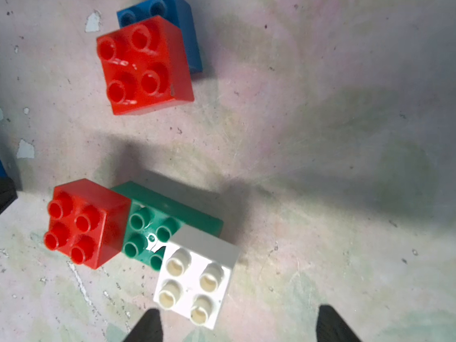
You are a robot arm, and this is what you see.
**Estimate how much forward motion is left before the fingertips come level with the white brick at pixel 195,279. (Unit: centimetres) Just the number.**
2.6

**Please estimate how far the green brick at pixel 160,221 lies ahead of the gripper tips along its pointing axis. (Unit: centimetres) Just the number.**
5.4

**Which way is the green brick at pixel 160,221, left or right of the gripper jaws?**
left

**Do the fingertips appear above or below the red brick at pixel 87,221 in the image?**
below

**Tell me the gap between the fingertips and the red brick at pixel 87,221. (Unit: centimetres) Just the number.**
8.3

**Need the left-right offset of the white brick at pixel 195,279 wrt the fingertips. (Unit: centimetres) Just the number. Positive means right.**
-1.7

